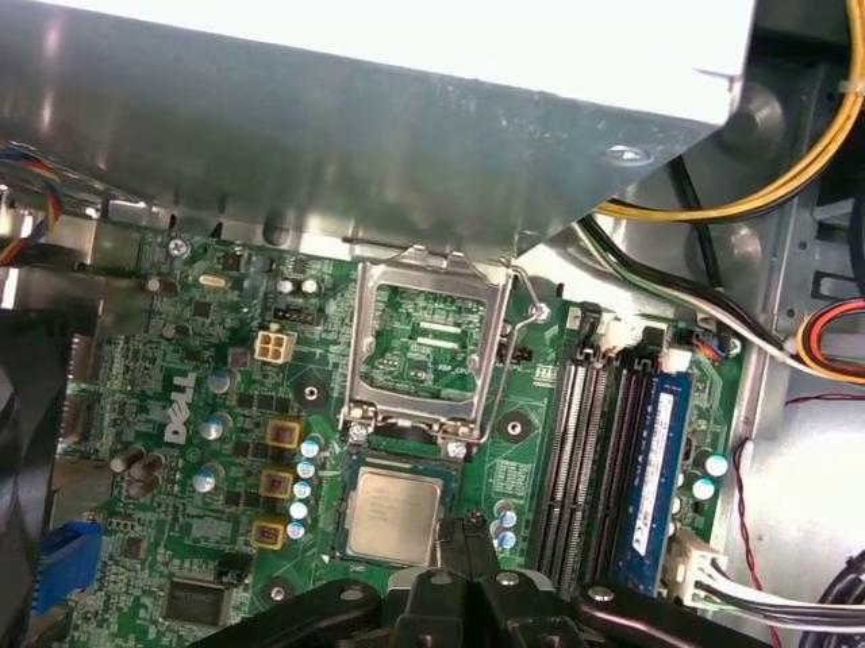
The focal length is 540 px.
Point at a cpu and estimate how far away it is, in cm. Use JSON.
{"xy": [392, 517], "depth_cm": 19.1}
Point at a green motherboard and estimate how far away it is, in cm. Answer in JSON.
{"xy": [204, 338], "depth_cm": 19.4}
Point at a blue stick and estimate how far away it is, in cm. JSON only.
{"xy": [657, 474], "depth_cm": 17.4}
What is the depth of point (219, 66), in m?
0.062
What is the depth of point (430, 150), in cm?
7.9
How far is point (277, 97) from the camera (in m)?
0.068
